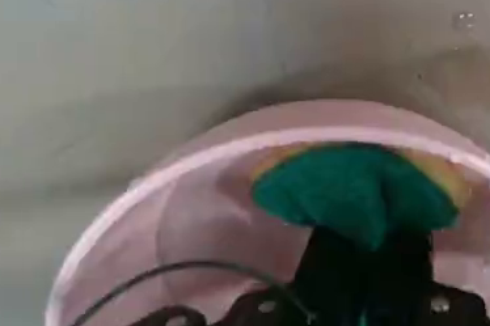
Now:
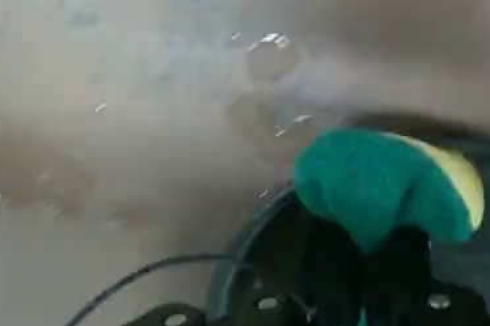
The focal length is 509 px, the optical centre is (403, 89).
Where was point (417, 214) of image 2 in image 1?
moved
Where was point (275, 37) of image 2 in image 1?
out of view
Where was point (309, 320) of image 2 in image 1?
on the gripper
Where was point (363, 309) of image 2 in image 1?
on the gripper
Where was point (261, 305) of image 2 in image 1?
on the gripper
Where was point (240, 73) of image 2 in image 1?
out of view
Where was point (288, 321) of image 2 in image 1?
on the gripper
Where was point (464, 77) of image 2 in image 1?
out of view
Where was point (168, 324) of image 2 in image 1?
on the gripper
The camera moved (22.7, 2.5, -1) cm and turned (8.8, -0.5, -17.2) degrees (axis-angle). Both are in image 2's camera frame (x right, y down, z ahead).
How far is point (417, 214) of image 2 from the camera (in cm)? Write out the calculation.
Same point in image 1: it moved, so can't triangulate
Depth by eye ≈ 13.9 cm
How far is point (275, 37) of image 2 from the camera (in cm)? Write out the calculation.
Same point in image 1: out of view, so can't triangulate
Depth by eye ≈ 17.3 cm
